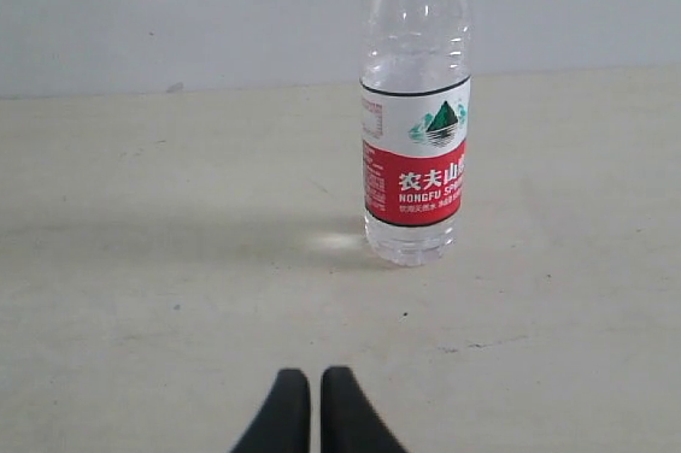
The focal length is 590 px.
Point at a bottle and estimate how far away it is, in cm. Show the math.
Location: (415, 72)
Endpoints: (362, 124), (467, 126)
Apparent size = √((467 - 362)² + (126 - 124)²) = 105 px
Physical size ≈ 6.1 cm
Depth = focal length · physical size / apparent size = 590 · 6.1 / 105 = 34.3 cm
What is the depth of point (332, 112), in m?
0.605
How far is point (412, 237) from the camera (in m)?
0.385
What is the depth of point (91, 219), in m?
0.481
